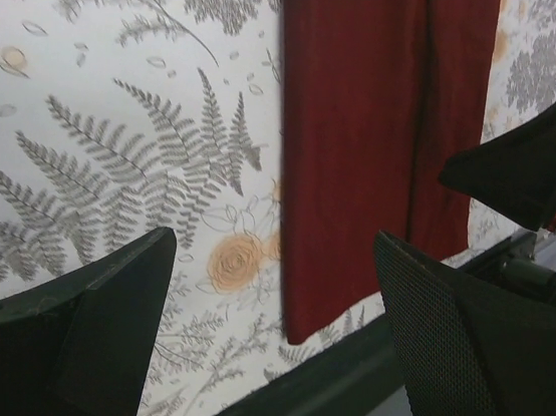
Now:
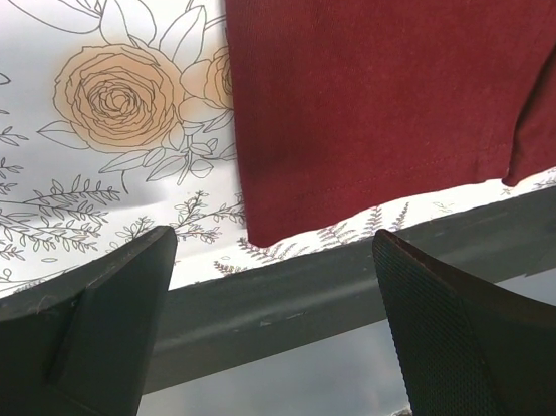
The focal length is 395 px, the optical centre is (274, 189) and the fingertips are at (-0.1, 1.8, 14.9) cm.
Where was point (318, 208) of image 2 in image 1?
[325, 304]
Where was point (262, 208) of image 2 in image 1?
[296, 308]
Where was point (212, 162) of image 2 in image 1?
[269, 293]
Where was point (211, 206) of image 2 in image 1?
[266, 323]
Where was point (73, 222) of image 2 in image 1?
[196, 346]
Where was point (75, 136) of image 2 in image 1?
[211, 286]
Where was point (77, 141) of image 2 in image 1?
[211, 289]
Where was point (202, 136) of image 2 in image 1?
[266, 277]
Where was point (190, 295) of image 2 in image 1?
[247, 406]
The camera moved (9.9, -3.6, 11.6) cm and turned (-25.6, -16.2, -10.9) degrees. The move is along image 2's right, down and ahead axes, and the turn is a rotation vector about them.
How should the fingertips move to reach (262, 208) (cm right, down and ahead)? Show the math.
Same point in image 1: (296, 308)
Lens distortion: small
Corrected for the turn = (296, 308) rotated by (25.6, 16.2, 10.9) degrees = (405, 142)
Disparity in x = 405 − 262 = 143 px
Pixels from centre = 405 − 274 = 131 px
Depth = (focal length × move right − pixels from centre × move ahead) ÷ disparity = (395 × 9.9 − 131 × 11.6) ÷ 143 = (3910.5 − 1519.6) ÷ 143 = 2390.9 ÷ 143 = 16.7 cm
Right of the camera = (x − centre x) × depth ÷ focal length = (262 − 274) × 16.7 ÷ 395 = -0.5 cm
Down from the camera = (y − centre y) × depth ÷ focal length = (208 − 189) × 16.7 ÷ 395 = 0.8 cm
From the fingertips = (right, down, depth) − fingertips = (-0.5, 0.8, 16.7) − (-0.1, 1.8, 14.9) = (-0.4, -1.0, 1.8) cm
Would the fingertips close on that exact spot? no
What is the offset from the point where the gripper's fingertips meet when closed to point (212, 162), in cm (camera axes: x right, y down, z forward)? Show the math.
Same point in image 1: (269, 293)
Lens distortion: small
Corrected for the turn = (269, 293) rotated by (25.6, 16.2, 10.9) degrees = (381, 122)
Disparity in x = 381 − 212 = 169 px
Pixels from centre = 381 − 274 = 107 px
Depth = (focal length × move right − pixels from centre × move ahead) ÷ disparity = (395 × 9.9 − 107 × 11.6) ÷ 169 = (3910.5 − 1241.2) ÷ 169 = 2669.3 ÷ 169 = 15.8 cm
Right of the camera = (x − centre x) × depth ÷ focal length = (212 − 274) × 15.8 ÷ 395 = -2.5 cm
Down from the camera = (y − centre y) × depth ÷ focal length = (162 − 189) × 15.8 ÷ 395 = -1.1 cm
From the fingertips = (right, down, depth) − fingertips = (-2.5, -1.1, 15.8) − (-0.1, 1.8, 14.9) = (-2.4, -2.9, 0.9) cm
Would the fingertips close on that exact spot? no
